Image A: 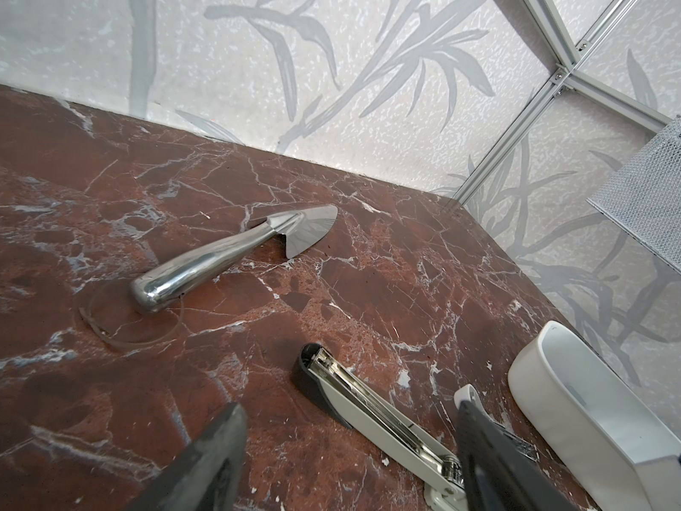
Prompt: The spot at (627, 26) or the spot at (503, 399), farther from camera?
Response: The spot at (627, 26), by depth.

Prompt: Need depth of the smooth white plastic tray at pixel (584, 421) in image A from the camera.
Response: The camera is 0.285 m from the smooth white plastic tray at pixel (584, 421) in image A.

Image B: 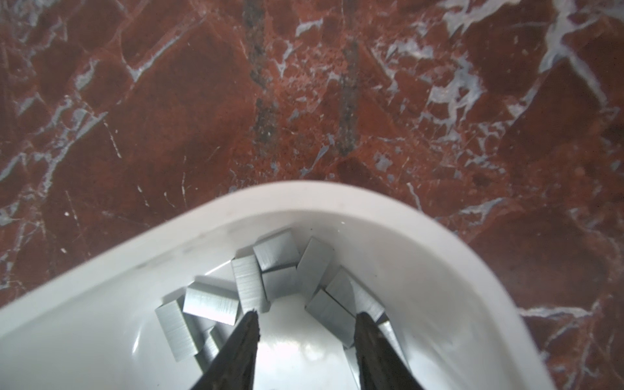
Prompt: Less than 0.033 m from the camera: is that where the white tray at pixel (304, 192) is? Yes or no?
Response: No

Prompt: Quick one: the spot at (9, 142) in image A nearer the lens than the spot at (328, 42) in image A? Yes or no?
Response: Yes

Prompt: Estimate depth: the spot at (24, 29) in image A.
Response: Roughly 0.299 m.

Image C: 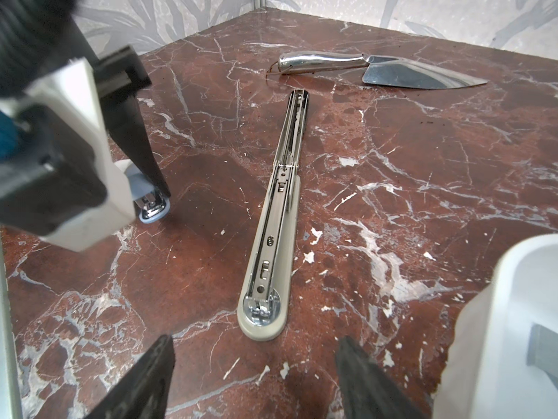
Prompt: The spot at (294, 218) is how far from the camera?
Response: Approximately 0.221 m.

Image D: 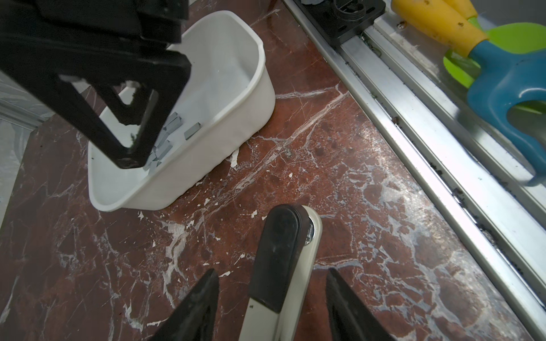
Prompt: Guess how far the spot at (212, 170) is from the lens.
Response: Estimated at 0.247 m.

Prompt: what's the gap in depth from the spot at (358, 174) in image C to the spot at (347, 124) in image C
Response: 0.056 m farther.

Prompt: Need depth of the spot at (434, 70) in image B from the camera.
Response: It's 0.108 m away.

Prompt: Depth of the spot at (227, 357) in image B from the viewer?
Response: Approximately 0.068 m.

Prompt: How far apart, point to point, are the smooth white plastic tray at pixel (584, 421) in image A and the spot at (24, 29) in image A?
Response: Estimated: 0.678 m.

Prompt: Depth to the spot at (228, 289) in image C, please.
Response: That's 0.188 m.

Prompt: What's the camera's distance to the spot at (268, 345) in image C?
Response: It's about 0.165 m away.

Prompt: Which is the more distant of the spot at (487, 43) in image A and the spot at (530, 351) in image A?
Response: The spot at (487, 43) in image A is more distant.

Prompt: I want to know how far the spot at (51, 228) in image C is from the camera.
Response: The depth is 0.076 m.

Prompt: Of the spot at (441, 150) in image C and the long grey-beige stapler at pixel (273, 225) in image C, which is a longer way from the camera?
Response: The spot at (441, 150) in image C lies farther out.

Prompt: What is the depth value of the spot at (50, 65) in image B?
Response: Maybe 0.117 m.

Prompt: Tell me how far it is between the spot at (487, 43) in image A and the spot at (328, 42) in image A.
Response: They're about 0.346 m apart.

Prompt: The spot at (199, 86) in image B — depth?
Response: Depth: 0.114 m.

